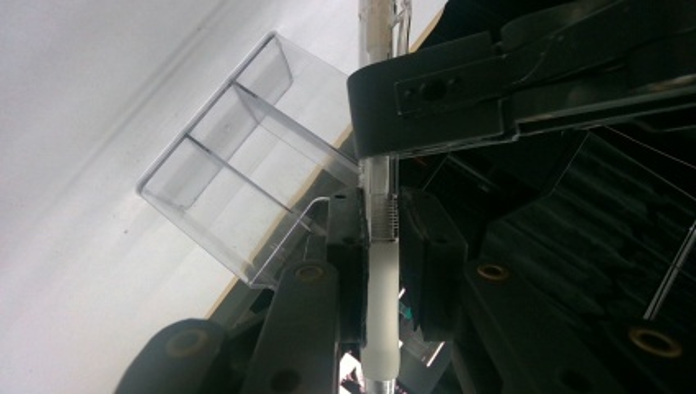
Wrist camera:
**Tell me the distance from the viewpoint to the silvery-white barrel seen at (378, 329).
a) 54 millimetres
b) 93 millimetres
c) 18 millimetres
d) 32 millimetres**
b

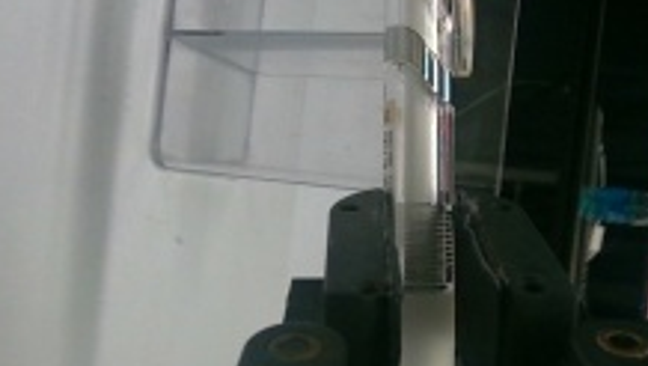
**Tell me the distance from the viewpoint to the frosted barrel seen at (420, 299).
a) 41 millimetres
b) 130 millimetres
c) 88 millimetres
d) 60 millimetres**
c

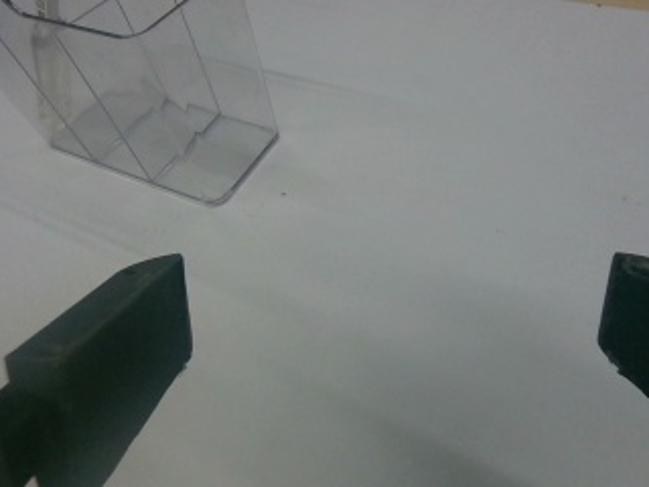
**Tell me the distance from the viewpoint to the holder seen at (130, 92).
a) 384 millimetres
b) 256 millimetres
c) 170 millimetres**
c

